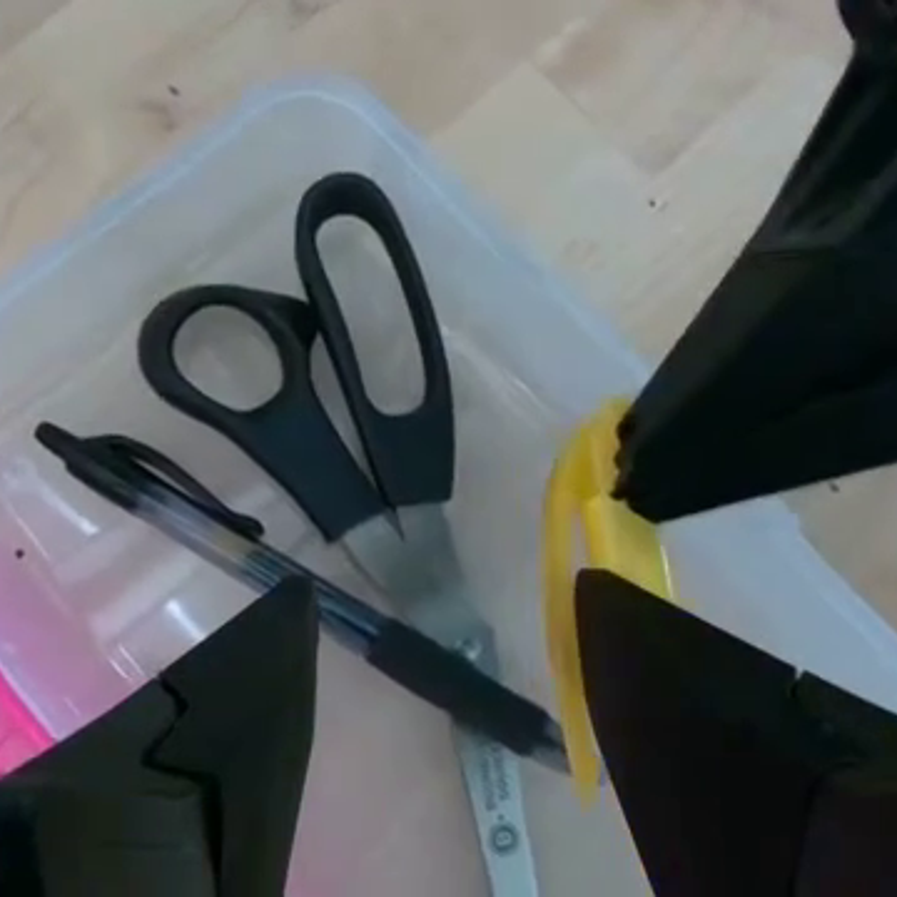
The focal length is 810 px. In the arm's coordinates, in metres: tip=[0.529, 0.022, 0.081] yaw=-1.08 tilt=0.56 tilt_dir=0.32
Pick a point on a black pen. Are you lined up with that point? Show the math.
Black pen: at (108, 462)
Spot straight below the gripper: (382, 609)
Offset right in the picture ≈ -0.061 m
Offset up in the picture ≈ 0.033 m
Picture right, in the arm's axes = (cos(yaw), sin(yaw)) = (cos(-1.08), sin(-1.08)) = (0.471, -0.882)
Picture up, in the arm's axes = (-sin(yaw), cos(yaw)) = (0.882, 0.471)
Move = offset right × picture right + offset up × picture up = -0.061 × (0.471, -0.882) + 0.033 × (0.882, 0.471) = (0.000, 0.069) m
New position = tip + move = (0.529, 0.022) + (0.000, 0.069) = (0.529, 0.091) m
Length of the move = √(0.000² + 0.069²) = 0.069 m
Lined up (within 0.02 m)? 0.069 ≥ 0.02, so no
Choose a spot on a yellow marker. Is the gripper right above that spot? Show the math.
Yellow marker: at (624, 549)
Spot straight below the gripper: (382, 609)
Offset right in the picture ≈ 0.024 m
Offset up in the picture ≈ 0.007 m
Picture right, in the arm's axes = (cos(yaw), sin(yaw)) = (cos(-1.08), sin(-1.08)) = (0.471, -0.882)
Picture up, in the arm's axes = (-sin(yaw), cos(yaw)) = (0.882, 0.471)
Move = offset right × picture right + offset up × picture up = 0.024 × (0.471, -0.882) + 0.007 × (0.882, 0.471) = (0.017, -0.018) m
New position = tip + move = (0.529, 0.022) + (0.017, -0.018) = (0.546, 0.004) m
Length of the move = √(0.017² + (-0.018)²) = 0.025 m
Lined up (within 0.02 m)? 0.025 ≥ 0.02, so no
